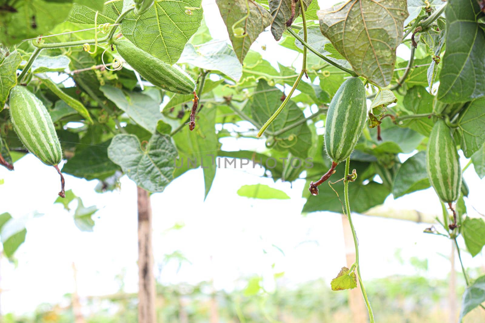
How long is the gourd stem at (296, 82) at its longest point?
Somewhere around 5.7 inches.
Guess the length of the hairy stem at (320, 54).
Approximately 3.3 inches.
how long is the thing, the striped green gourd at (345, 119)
3.3 inches, roughly.
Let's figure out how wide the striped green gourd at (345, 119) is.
Close to 1.4 inches.
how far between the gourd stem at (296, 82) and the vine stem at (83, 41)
Straight line: 8.8 inches.
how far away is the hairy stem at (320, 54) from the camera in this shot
Its depth is about 25.5 inches.
